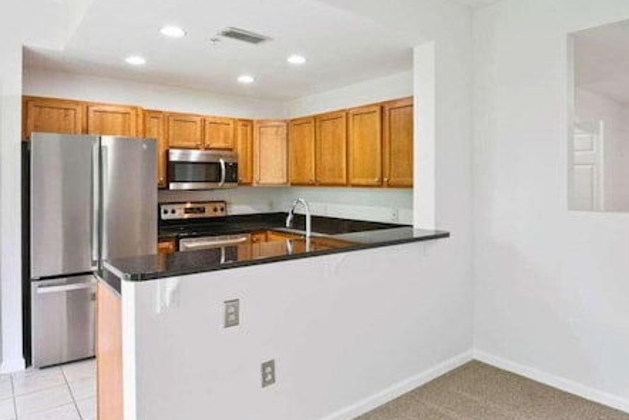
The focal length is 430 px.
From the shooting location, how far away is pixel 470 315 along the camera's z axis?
3.53 meters

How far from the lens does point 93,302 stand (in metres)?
3.72

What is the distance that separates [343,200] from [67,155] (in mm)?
2888

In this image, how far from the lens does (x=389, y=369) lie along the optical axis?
115 inches

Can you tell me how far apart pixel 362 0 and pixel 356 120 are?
166cm

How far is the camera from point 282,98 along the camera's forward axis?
18.6 feet

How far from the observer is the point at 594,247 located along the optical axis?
9.28ft

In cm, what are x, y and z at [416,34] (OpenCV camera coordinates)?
(74, -127, 301)

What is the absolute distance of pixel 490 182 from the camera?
3372mm

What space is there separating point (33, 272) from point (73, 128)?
4.30 feet

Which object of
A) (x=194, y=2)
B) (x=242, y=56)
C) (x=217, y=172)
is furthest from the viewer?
(x=217, y=172)

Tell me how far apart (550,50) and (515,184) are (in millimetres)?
990

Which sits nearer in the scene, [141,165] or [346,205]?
[141,165]

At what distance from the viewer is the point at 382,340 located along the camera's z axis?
285cm

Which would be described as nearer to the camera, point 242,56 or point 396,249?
point 396,249

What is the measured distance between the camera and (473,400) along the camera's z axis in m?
2.87

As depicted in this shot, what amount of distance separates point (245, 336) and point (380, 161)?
2316 millimetres

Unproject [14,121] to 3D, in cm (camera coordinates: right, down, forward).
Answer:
(-232, -69, 336)

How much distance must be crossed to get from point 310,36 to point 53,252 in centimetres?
265

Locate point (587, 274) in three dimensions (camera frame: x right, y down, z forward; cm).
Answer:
(185, 43, 288)

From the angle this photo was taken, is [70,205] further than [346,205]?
No

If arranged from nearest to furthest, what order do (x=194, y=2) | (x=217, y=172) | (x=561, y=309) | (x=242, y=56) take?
(x=194, y=2)
(x=561, y=309)
(x=242, y=56)
(x=217, y=172)

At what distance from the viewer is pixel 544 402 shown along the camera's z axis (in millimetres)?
2845
